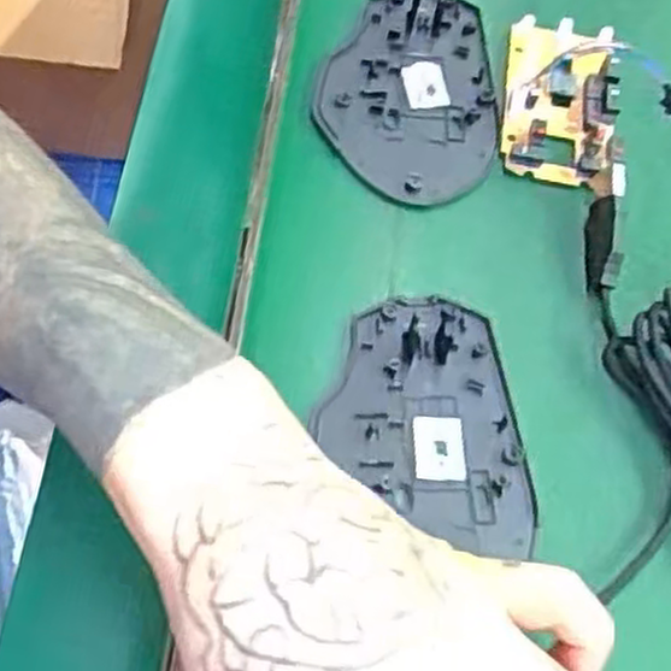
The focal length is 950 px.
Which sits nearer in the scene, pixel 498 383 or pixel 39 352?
pixel 39 352

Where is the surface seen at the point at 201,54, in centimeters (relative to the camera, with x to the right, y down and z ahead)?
(-6.0, -12.6, 41.2)

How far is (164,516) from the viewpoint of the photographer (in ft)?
0.760

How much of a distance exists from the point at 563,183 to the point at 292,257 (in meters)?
0.113

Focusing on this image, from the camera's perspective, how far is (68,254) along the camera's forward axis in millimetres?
261

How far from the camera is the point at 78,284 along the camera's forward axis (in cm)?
25.5

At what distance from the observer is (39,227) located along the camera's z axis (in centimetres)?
26.3

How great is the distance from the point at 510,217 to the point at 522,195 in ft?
0.044

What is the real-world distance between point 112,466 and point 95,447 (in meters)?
0.010

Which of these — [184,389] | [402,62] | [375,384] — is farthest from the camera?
[402,62]

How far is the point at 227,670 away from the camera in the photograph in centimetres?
22.8

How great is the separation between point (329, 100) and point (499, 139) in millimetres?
71

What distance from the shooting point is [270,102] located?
392 mm

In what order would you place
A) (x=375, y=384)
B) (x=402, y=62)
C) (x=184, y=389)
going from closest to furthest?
(x=184, y=389), (x=375, y=384), (x=402, y=62)

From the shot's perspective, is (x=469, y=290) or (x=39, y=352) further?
(x=469, y=290)

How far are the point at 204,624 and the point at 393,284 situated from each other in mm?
161

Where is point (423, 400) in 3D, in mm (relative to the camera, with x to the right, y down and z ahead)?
(30, 22, 335)

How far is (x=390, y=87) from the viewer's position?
0.393 m

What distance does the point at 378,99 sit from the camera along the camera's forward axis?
1.279 ft

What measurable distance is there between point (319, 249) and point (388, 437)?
3.12 inches

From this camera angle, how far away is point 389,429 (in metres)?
0.328

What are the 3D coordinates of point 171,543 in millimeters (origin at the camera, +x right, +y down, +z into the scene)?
(-40, 51, 232)

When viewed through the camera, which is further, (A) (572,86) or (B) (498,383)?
(A) (572,86)
